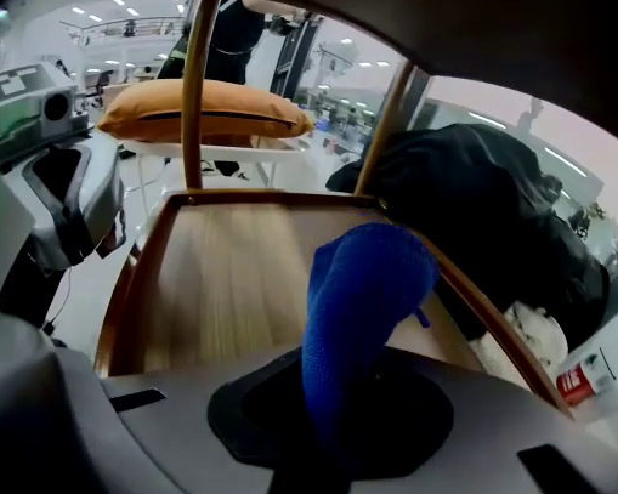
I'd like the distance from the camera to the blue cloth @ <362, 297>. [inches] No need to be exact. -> Roughly 3 in from the viewpoint.
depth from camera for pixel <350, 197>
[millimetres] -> Estimated at 258 mm.
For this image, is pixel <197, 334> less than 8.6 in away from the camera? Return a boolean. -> true
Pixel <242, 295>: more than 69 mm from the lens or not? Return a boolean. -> true
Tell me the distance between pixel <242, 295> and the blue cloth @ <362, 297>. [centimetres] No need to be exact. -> They're about 9 cm apart.
